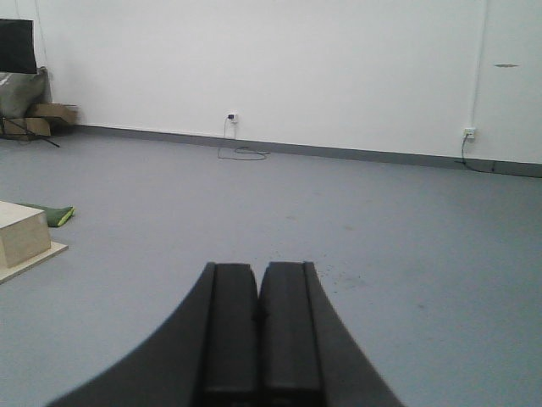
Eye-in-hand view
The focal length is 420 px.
> Could you estimate how far the green bag seen at <53, 214> is from the camera? Give it in meters. Round it.
2.4
> Which one is closer up, the white wall seen at <271, 69> or the low wooden platform seen at <21, 242>?
low wooden platform
> Find the real distance, not the image one, between the low wooden platform seen at <21, 242> and the green bag seen at <53, 214>. Give it in meters. Round it.
0.5
> Find the depth of the surface at <317, 194>. Give it in meters. Round it.
2.8
> Is the surface at <139, 354> farther from the camera than the surface at <401, 100>?
No.
> Camera-to-surface at <401, 158> range? Give it in meters. Round it.
3.5
> What's the z-distance of the surface at <455, 114> from the camera? Give it in meters. Round it.
3.2
